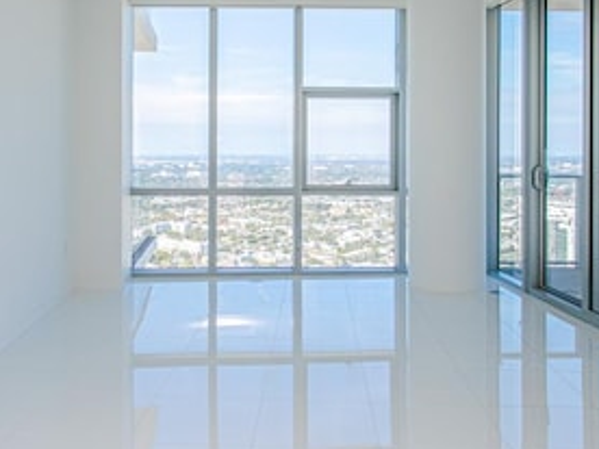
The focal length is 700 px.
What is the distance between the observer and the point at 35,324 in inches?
200

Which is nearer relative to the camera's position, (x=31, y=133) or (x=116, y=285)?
(x=31, y=133)

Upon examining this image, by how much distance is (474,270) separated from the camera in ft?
21.3

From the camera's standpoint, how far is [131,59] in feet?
22.3

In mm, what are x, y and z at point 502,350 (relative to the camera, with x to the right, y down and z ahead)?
(1286, 792, 4589)

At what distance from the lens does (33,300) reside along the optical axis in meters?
5.12

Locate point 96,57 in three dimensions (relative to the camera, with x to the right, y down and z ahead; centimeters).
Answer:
(-184, -151, 619)

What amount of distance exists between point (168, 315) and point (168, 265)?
6.02 ft

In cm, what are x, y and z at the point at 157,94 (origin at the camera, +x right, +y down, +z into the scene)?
(-146, -134, 706)

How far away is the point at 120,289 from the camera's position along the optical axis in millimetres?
6379

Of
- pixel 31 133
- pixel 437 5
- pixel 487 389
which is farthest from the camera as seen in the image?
pixel 437 5

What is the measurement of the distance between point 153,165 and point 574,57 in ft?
13.3

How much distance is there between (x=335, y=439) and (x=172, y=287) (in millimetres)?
3738

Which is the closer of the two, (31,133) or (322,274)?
(31,133)

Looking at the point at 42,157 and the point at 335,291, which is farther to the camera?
the point at 335,291

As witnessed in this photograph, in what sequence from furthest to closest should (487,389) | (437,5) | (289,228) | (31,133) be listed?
(289,228) > (437,5) > (31,133) > (487,389)

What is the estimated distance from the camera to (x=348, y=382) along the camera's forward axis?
3.91 m

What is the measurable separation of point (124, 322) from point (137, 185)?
218cm

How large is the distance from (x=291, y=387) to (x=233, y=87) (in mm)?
4032

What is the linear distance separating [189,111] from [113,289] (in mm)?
1969

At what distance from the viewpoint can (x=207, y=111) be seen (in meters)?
7.08

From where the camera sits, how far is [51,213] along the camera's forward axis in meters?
5.52

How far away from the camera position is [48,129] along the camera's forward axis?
17.7 ft
